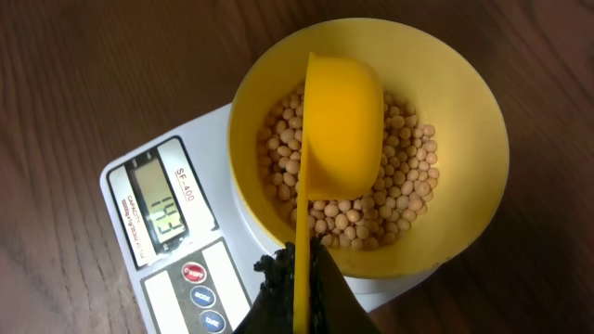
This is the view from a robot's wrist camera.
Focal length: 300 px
The display less wide than 1.3 in? Return a boolean. true
How far off is the yellow scoop at (343, 108) from the yellow bowl at (423, 70)? [inches] 2.6 in
Depth of the yellow scoop from the viewer? [inches] 4.4 in
The display length? [inches] 2.0 in
What's the distance from my viewpoint to the yellow bowl? [inches] 5.9 in
